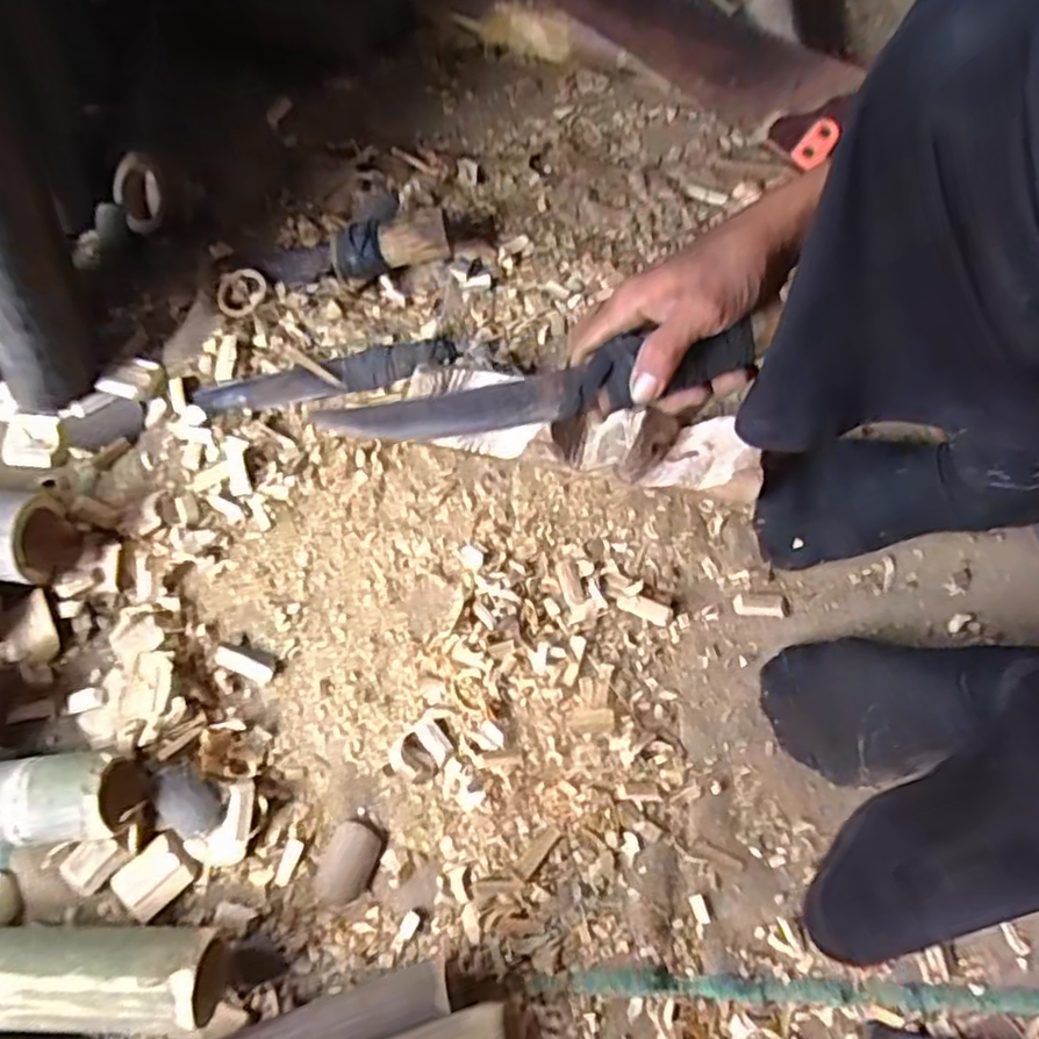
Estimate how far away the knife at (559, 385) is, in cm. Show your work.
Opposite edges: (323, 429), (752, 320)
Physical size across the line of sight ≈ 27.8 cm
Size in pixels = √((752 - 323)² + (429 - 320)²) = 443 px
Focal length ≈ 730 px
Distance from the camera = focal length · physical size / size in pixels = 730 · 27.8 / 443 = 45.8 cm
